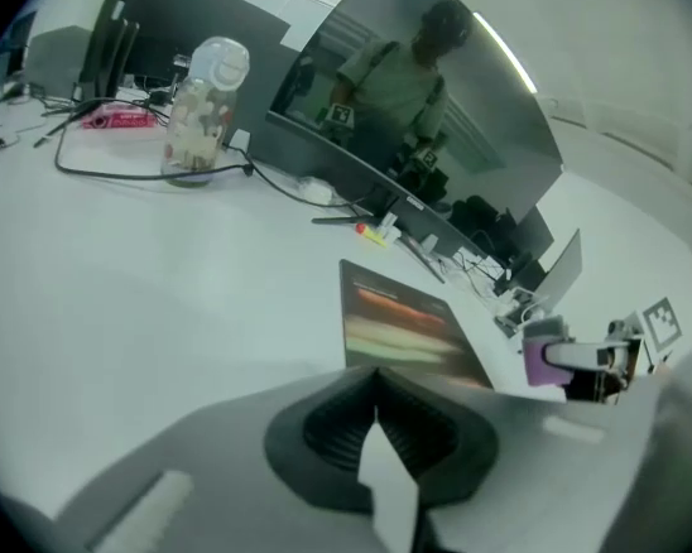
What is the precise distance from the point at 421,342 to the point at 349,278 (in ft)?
0.396

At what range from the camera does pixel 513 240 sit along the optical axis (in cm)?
75.5

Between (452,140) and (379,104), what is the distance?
151 mm

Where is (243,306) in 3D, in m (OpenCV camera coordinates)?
(-0.082, 0.024, 0.145)

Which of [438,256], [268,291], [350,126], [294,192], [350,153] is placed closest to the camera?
[268,291]

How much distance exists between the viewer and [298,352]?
140 millimetres

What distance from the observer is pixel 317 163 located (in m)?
0.376

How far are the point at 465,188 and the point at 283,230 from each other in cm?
37.0

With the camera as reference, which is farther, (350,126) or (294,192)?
(294,192)

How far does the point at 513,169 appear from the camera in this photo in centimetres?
30.0

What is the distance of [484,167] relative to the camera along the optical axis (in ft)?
0.992

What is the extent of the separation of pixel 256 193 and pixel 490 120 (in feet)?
1.477

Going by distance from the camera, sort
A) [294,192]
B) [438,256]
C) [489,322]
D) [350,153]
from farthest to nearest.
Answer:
[438,256] → [489,322] → [294,192] → [350,153]

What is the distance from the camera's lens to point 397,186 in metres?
0.328

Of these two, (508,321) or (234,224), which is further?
(508,321)

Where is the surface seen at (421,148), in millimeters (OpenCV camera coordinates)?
(129, -232, 284)

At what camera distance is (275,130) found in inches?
13.17

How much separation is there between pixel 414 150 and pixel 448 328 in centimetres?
31.6

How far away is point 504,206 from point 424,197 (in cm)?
23.5

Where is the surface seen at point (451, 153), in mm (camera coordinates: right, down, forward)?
(194, -237, 288)

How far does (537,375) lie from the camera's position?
0.146 metres

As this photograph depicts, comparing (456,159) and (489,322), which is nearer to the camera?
(456,159)

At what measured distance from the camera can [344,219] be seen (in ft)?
1.163
